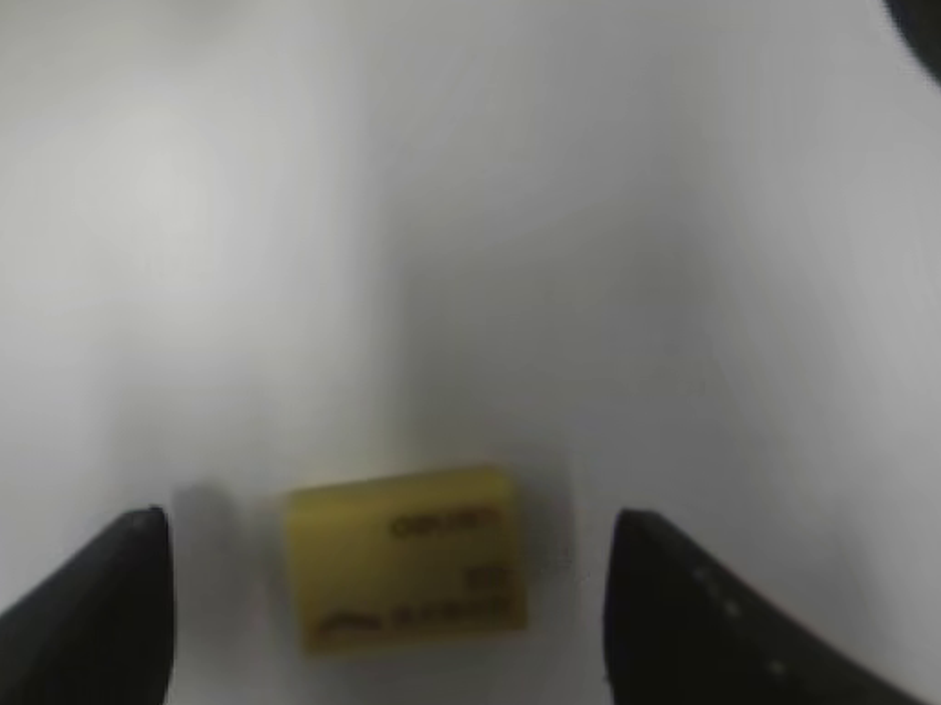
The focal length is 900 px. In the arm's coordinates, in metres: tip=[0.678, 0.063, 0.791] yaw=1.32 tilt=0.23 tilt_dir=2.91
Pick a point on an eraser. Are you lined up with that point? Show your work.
Eraser: at (408, 556)
Spot straight below the gripper: (383, 563)
Error right in the picture ≈ 0.004 m
Error up in the picture ≈ 0.001 m
Picture right, in the arm's axes = (cos(yaw), sin(yaw)) = (cos(1.32), sin(1.32)) = (0.248, 0.969)
Picture up, in the arm's axes = (-sin(yaw), cos(yaw)) = (-0.969, 0.248)
Move = error right · picture right + error up · picture up = 0.004 · (0.248, 0.969) + 0.001 · (-0.969, 0.248) = (0.000, 0.004) m
Goal = tip + move = (0.678, 0.063) + (0.000, 0.004) = (0.678, 0.067) m
Length of the move = √(0.000² + 0.004²) = 0.004 m
Lined up (within 0.02 m)? 0.004 < 0.02, so yes
